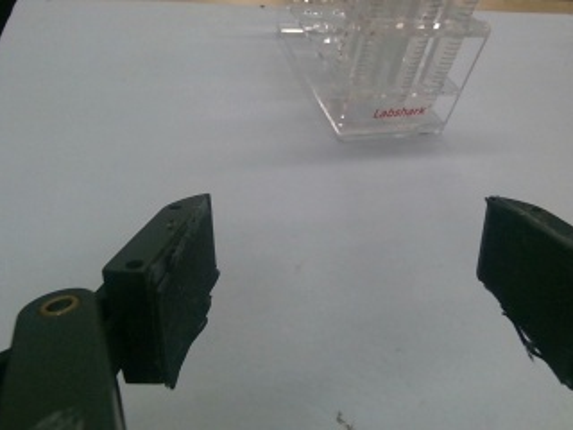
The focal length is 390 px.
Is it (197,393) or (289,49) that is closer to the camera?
(197,393)

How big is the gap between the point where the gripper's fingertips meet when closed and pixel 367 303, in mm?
73

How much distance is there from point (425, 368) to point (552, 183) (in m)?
0.17

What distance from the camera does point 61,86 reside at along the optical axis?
0.25m

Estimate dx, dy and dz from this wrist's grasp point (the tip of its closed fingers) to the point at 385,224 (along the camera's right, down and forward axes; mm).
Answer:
(36, 3, 91)

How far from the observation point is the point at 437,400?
0.476ft

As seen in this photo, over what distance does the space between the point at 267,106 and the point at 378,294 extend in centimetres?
15.0

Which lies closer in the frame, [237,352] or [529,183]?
[237,352]

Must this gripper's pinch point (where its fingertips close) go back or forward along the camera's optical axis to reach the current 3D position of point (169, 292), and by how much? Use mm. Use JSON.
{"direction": "back", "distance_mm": 37}

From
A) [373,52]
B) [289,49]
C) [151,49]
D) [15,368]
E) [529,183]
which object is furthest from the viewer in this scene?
[289,49]

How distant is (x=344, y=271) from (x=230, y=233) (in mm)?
57

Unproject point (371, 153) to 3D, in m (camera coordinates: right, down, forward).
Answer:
(0.053, -0.039, 0.241)

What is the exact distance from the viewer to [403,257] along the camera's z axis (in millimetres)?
189

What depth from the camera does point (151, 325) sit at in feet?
0.23

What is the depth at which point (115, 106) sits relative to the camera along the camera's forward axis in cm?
24.4

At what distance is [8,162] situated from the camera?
204 millimetres

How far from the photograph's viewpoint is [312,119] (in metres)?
0.26

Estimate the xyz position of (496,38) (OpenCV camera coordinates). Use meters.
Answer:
(0.218, -0.183, 0.388)

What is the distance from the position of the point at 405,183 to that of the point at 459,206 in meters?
0.03

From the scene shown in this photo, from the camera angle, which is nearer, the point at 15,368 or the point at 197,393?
the point at 15,368

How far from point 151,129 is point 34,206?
75mm

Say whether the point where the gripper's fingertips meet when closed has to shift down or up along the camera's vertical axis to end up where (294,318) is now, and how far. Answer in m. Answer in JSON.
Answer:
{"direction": "down", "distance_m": 0.041}

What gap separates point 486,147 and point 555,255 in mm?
210

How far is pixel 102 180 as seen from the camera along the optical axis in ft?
0.66

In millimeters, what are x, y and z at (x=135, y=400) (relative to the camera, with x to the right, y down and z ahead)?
(-52, 64, 136)

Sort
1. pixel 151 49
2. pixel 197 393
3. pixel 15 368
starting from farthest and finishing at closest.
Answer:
1. pixel 151 49
2. pixel 197 393
3. pixel 15 368

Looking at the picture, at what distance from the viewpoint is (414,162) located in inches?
9.42
